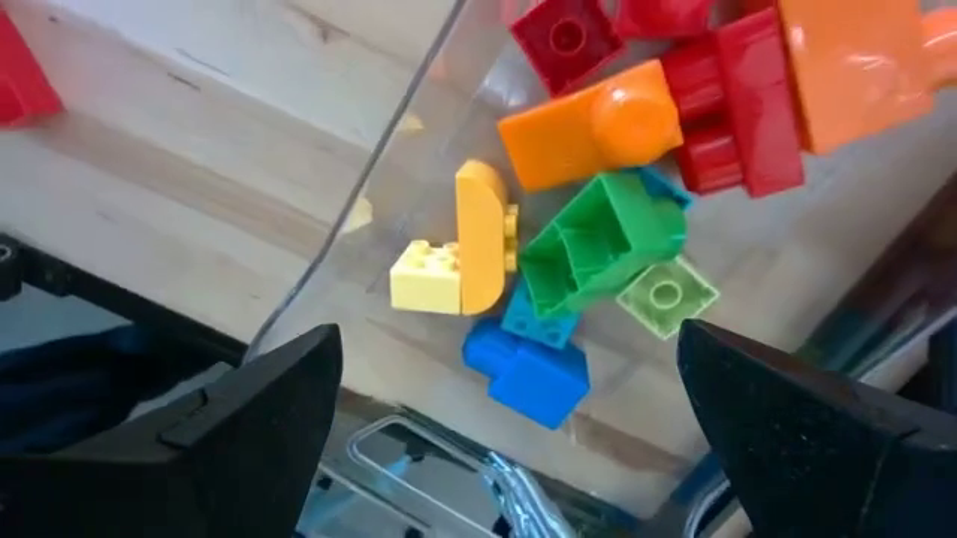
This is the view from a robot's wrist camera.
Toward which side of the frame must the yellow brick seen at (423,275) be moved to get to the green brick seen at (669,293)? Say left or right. right
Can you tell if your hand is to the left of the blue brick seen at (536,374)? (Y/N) Y
